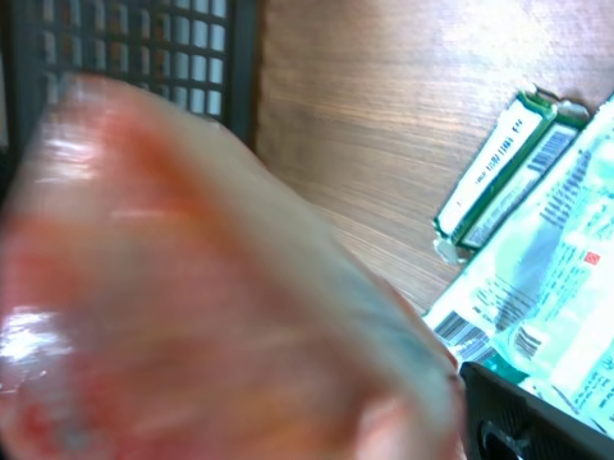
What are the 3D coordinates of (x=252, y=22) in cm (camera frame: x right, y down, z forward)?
(-6.6, -24.9, 49.0)

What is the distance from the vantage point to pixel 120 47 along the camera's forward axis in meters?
0.40

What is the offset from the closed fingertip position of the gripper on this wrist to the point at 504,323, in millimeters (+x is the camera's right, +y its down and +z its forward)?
(118, 18, 147)

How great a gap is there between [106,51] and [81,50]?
25 millimetres

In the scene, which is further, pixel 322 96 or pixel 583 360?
pixel 322 96

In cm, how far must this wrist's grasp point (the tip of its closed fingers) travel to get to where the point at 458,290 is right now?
20.7

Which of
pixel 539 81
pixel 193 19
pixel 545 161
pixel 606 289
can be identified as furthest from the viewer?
pixel 193 19

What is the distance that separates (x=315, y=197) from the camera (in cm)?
42.5

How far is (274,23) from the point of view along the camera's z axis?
46.4cm

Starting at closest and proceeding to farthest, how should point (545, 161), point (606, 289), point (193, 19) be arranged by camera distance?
point (606, 289) → point (545, 161) → point (193, 19)

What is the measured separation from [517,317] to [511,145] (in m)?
0.09

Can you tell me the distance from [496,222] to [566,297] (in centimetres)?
5.6

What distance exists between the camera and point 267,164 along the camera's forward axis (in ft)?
1.62

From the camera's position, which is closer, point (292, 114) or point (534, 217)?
point (534, 217)

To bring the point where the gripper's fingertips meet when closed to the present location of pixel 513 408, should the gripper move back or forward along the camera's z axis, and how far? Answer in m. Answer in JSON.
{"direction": "back", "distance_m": 0.017}

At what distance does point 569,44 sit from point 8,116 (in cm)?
42.7

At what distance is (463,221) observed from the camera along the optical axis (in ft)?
0.85

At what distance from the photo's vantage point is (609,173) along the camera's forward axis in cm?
20.0

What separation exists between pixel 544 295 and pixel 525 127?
0.09 m

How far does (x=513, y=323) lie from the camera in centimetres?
23.5

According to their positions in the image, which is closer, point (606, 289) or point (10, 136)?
point (606, 289)

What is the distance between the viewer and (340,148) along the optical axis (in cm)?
39.0

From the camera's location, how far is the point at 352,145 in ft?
1.24

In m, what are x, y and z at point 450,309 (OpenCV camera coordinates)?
(0.092, 0.052, 0.279)

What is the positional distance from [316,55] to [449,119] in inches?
6.70

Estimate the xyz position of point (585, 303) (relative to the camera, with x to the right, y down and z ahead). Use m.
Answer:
(0.127, 0.034, 0.202)

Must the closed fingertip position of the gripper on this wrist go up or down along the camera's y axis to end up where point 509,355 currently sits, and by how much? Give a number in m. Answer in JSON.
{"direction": "down", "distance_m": 0.035}
